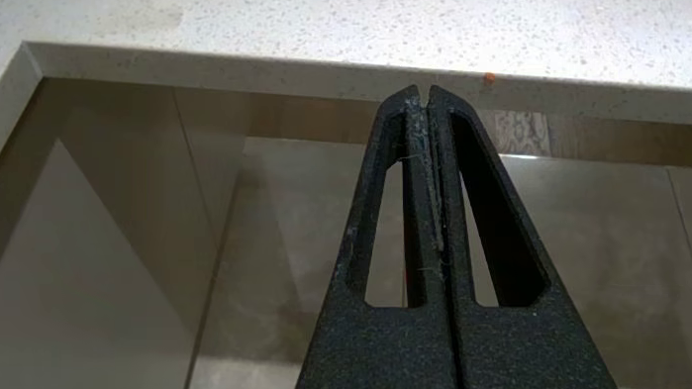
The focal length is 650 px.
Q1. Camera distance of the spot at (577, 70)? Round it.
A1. 0.45 meters

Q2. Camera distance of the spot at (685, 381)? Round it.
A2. 1.21 meters

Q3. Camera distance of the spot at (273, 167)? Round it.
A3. 1.49 meters

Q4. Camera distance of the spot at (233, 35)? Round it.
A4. 0.47 meters

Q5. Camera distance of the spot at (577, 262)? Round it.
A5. 1.35 meters

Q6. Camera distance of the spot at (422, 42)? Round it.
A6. 0.47 meters

